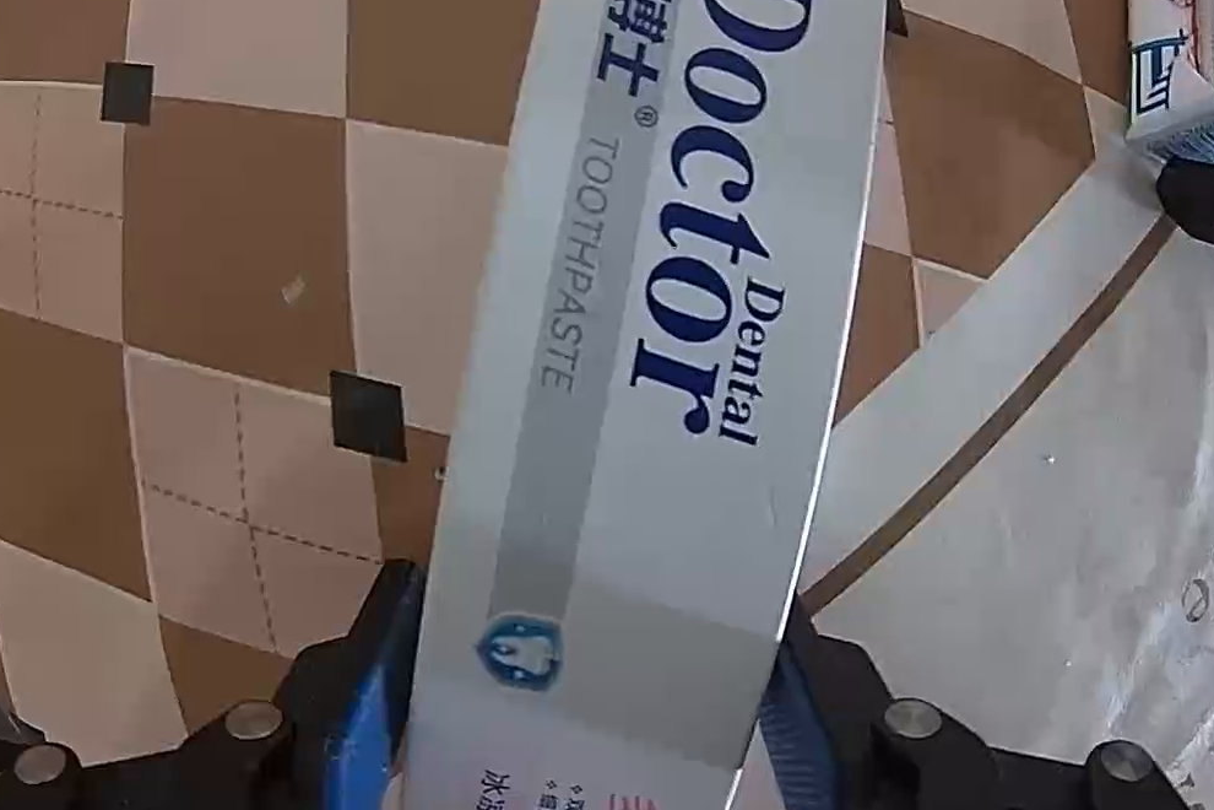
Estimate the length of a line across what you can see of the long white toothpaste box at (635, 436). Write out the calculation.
Real size ≈ 4.6 cm
Opposite edges: (461, 403), (818, 472)
Size in pixels = √((818 − 461)² + (472 − 403)²) = 364 px
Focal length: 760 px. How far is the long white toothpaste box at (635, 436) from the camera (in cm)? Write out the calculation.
Depth = focal length × real size ÷ size in pixels = 760 × 4.6 ÷ 364 = 9.6 cm
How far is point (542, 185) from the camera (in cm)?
9.2
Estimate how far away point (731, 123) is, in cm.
9.2
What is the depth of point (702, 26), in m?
0.092
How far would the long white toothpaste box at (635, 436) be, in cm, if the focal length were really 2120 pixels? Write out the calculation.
Depth = focal length × real size ÷ size in pixels = 2120 × 4.6 ÷ 364 = 26.8 cm
